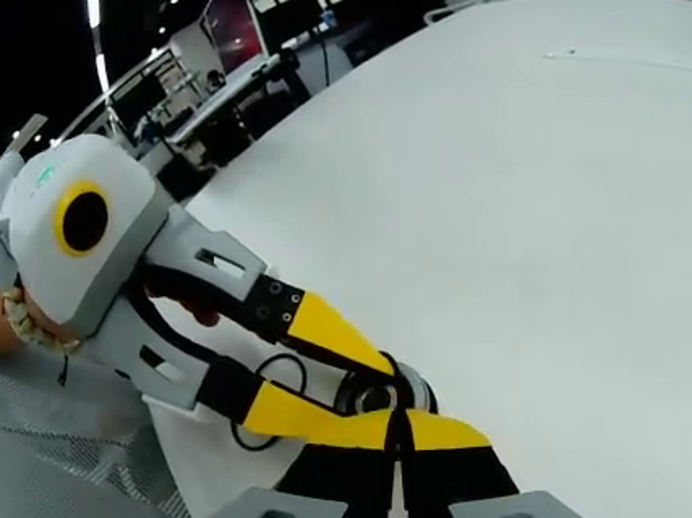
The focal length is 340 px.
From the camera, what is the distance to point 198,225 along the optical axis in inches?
6.13

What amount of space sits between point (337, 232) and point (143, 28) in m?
4.603

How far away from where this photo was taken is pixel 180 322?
0.298 m

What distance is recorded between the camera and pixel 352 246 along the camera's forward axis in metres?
0.245

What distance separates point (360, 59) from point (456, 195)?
1.866 metres

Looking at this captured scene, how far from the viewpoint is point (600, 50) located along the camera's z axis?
27.7 centimetres

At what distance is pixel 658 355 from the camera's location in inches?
3.77

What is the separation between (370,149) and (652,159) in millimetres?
260

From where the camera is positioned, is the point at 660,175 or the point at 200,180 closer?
the point at 660,175

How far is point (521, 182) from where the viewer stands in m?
0.205

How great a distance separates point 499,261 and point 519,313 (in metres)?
0.036

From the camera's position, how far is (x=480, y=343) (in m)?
0.150

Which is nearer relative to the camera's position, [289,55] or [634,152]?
[634,152]

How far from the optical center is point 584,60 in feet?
0.904

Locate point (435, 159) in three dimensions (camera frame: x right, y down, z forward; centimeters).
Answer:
(7.3, -8.3, 27.0)

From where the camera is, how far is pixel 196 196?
0.544m

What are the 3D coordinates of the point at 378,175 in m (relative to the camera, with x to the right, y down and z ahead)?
(0.028, -0.073, 0.296)

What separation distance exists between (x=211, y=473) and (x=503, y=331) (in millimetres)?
189

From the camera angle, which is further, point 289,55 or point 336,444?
point 289,55

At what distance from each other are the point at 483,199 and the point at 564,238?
0.214 ft

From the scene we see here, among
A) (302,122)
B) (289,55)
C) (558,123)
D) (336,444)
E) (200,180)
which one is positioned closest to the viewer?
(336,444)

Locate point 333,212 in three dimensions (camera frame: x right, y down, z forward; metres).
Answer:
(-0.011, -0.039, 0.289)

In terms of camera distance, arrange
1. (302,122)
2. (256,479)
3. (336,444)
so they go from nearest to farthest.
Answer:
(336,444) → (256,479) → (302,122)
